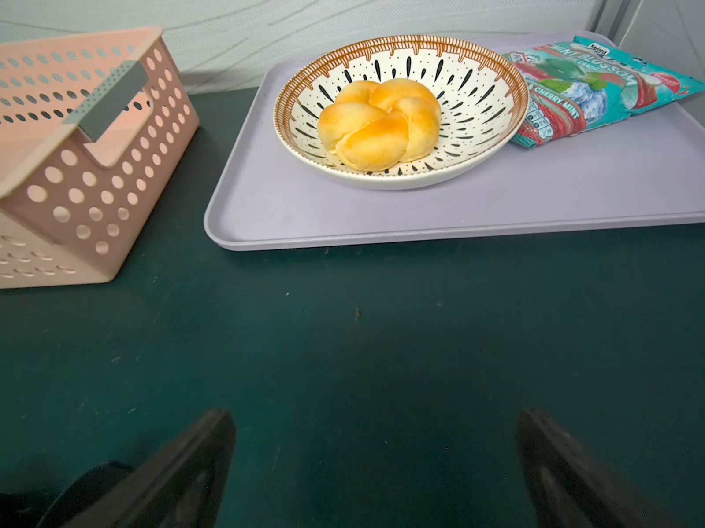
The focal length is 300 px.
Which is more close to camera, the spot at pixel 320,330 or the spot at pixel 130,171? Use a full sentence.
Answer: In the comparison between the spot at pixel 320,330 and the spot at pixel 130,171, the closer to the camera is the spot at pixel 320,330.
How far does the spot at pixel 410,491 sit from the spot at pixel 594,193? [cm] Use a full sentence.
Answer: The Euclidean distance from the spot at pixel 594,193 to the spot at pixel 410,491 measures 22.1 centimeters.
camera to the spot at pixel 594,193 distance pls
[cm] Use a full sentence.
Answer: The estimated depth of the spot at pixel 594,193 from the camera is 20.7 centimeters.
Tell me the distance between the camera and the spot at pixel 70,415. [cm] Use a full sentence.
Answer: Seen from the camera, the spot at pixel 70,415 lies at a depth of 17.7 centimeters.
Is the spot at pixel 586,205 farther from the camera than the spot at pixel 410,491, or is it the other way around? Use a full sentence.
Answer: When the spot at pixel 586,205 and the spot at pixel 410,491 are compared by camera distance, the farther is the spot at pixel 586,205.
Could you work out the distance between the spot at pixel 320,330 and the spot at pixel 70,415? [cm] Use a full sentence.
Answer: The 3D distance between the spot at pixel 320,330 and the spot at pixel 70,415 comes to 14.3 centimeters.
